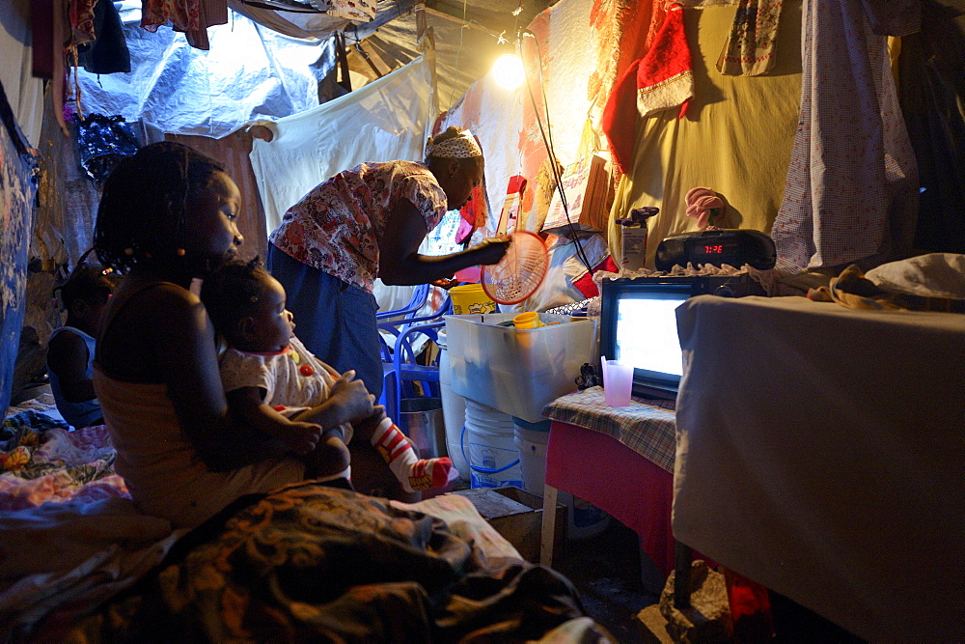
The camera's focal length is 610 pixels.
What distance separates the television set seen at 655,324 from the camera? about 160.2 centimetres
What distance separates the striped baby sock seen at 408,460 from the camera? about 127.2 centimetres
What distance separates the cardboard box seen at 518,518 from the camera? about 174.5 centimetres
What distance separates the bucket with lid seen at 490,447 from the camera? about 215.4 centimetres
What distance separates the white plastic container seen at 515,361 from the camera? about 182.6 centimetres
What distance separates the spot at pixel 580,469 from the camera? about 160.0 centimetres
